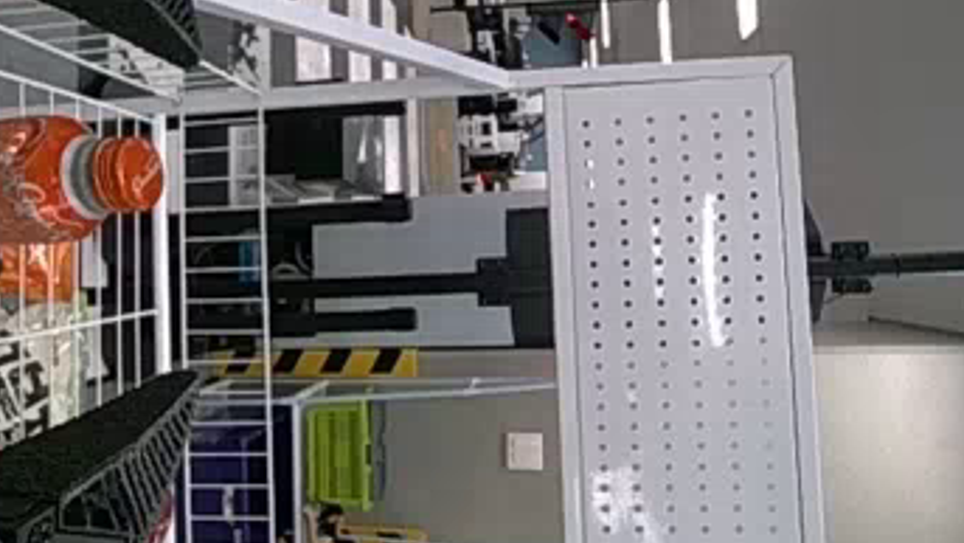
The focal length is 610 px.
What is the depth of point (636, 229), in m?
0.479
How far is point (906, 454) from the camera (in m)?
1.892
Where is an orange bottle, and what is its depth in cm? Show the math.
Location: (32, 178)
Opposite edges: (44, 119), (49, 240)
Size in the image = √((49 − 44)² + (240 − 119)²) = 121 px
Real size ≈ 6.0 cm
Depth = focal length × real size ÷ size in the image = 610 × 6.0 ÷ 121 = 30.2 cm
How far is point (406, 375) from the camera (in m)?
2.099
